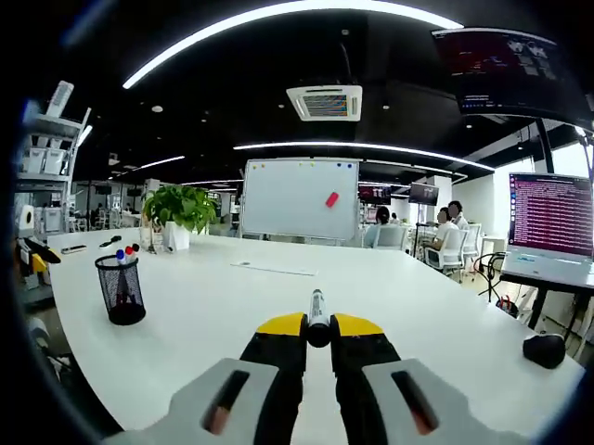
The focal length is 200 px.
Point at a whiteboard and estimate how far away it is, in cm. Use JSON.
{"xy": [288, 192], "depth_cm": 146.9}
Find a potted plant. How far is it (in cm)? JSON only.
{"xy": [182, 209], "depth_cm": 67.3}
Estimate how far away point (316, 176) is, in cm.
142.7
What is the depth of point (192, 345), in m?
0.192
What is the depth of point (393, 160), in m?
4.971
